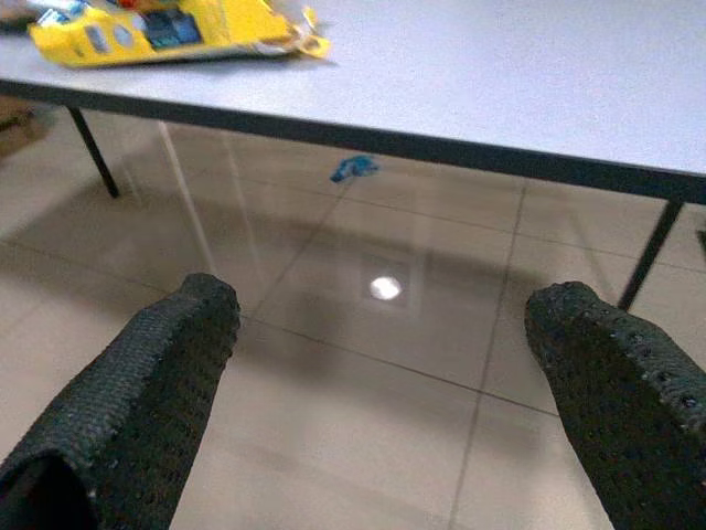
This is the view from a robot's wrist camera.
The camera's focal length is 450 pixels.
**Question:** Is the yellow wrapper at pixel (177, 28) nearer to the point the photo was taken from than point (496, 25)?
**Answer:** yes

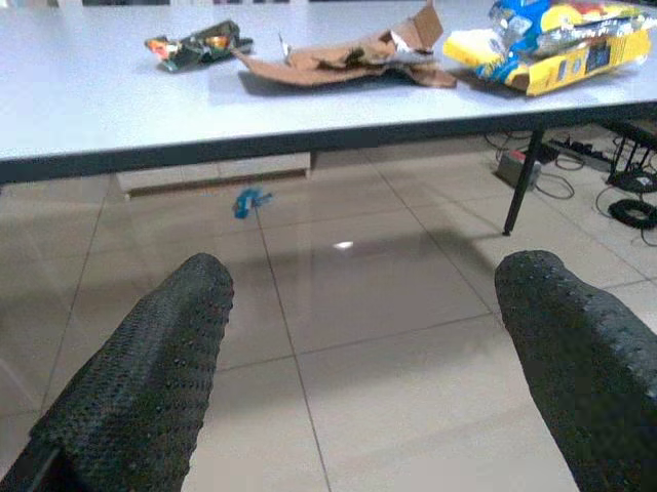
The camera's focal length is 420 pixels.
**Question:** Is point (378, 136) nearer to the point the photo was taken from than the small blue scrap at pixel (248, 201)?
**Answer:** yes

